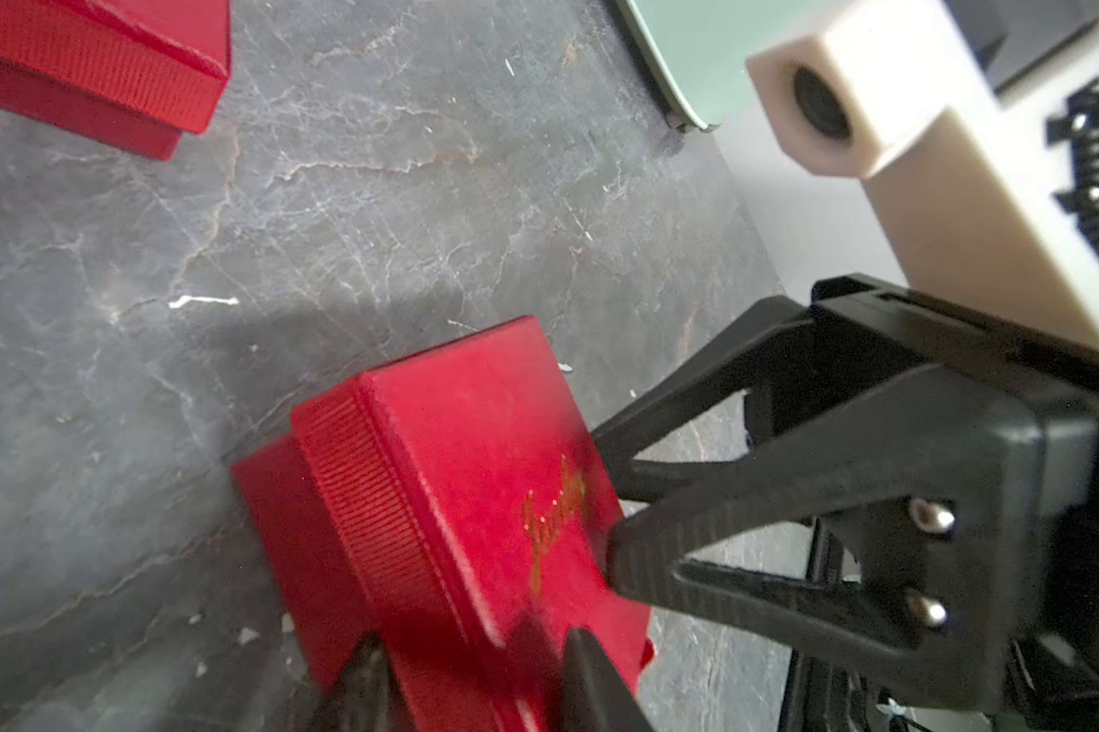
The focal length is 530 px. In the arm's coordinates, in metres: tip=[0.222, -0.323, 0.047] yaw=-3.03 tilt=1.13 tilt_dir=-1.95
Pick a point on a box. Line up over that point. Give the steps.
Box: at (458, 480)
Going straight down, the gripper lands at: (473, 636)
Offset right in the image ≈ -0.011 m
Offset up in the image ≈ 0.023 m
Image right, in the arm's axes = (cos(yaw), sin(yaw)) = (cos(-3.03), sin(-3.03)) = (-0.994, -0.111)
Image up, in the arm's axes = (-sin(yaw), cos(yaw)) = (0.111, -0.994)
Move = offset right · image right + offset up · image up = -0.011 · (-0.994, -0.111) + 0.023 · (0.111, -0.994) = (0.013, -0.022) m
Target = tip + move = (0.222, -0.323) + (0.013, -0.022) = (0.235, -0.345) m
Distance to move = √(0.013² + (-0.022)²) = 0.026 m
Lined up before moving (within 0.02 m)? 0.026 ≥ 0.02, so no
